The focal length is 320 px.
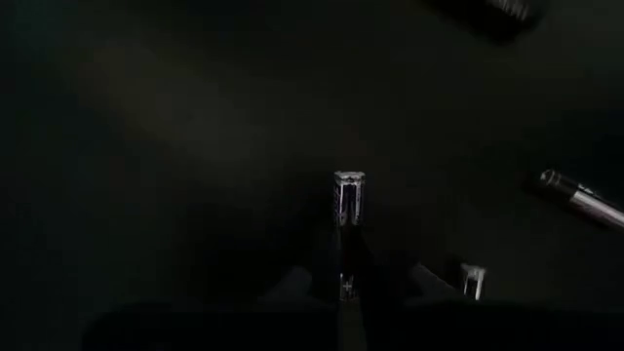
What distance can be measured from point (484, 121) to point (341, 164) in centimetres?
6.4

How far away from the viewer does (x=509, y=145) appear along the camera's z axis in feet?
0.446

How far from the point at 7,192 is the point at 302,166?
0.125 meters

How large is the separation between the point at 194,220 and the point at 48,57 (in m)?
0.093

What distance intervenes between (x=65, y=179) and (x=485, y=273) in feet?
0.597

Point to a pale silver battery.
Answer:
[348, 211]

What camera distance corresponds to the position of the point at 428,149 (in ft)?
0.445

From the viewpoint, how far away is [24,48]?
13.3 cm

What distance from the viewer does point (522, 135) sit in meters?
0.136

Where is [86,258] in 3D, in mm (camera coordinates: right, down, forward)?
(-97, 35, 133)

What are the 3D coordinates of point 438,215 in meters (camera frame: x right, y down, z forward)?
(0.053, 0.017, 0.136)

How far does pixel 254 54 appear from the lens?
0.134 m

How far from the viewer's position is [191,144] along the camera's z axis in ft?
0.439

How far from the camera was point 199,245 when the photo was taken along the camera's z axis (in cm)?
13.4

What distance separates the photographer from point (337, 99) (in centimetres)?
13.5
